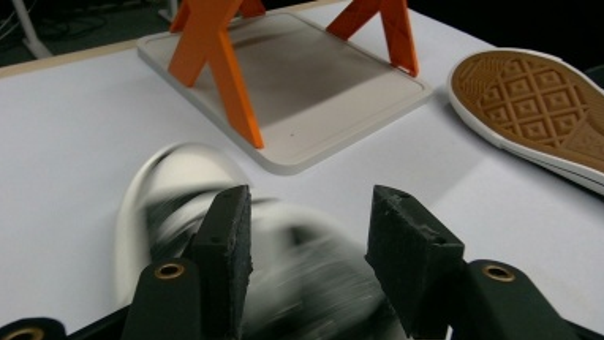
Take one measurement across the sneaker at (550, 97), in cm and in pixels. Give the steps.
Actual size ≈ 9.4 cm
Edge pixels: (523, 157), (567, 63)
Apparent size = √((567 - 523)² + (157 - 63)²) = 104 px
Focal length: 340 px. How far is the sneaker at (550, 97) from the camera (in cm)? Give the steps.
Distance from the camera = focal length · actual size / apparent size = 340 · 9.4 / 104 = 30.7 cm
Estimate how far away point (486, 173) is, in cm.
31.2
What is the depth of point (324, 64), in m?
0.399
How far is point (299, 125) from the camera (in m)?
0.313
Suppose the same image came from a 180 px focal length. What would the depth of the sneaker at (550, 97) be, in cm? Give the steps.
Distance from the camera = focal length · actual size / apparent size = 180 · 9.4 / 104 = 16.3 cm
